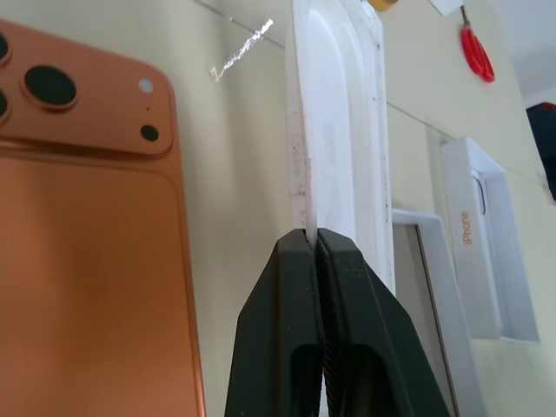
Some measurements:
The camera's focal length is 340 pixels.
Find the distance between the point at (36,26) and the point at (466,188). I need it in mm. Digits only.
326

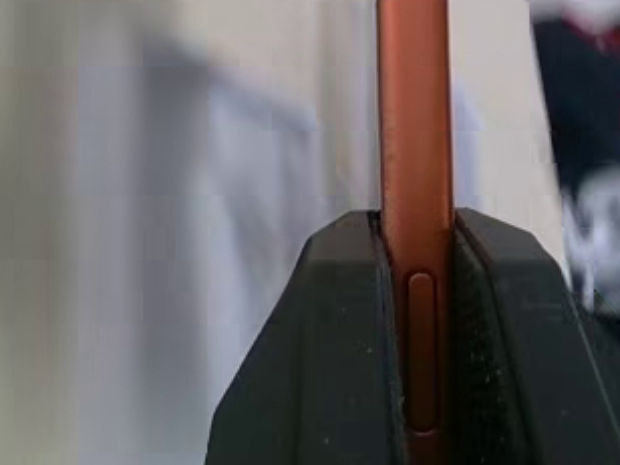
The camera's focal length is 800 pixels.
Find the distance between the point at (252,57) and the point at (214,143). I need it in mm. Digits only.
48

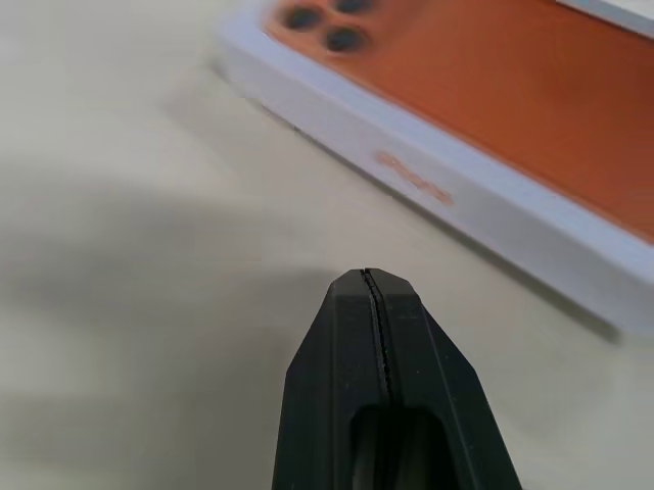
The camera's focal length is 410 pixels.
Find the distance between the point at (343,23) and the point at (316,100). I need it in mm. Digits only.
24

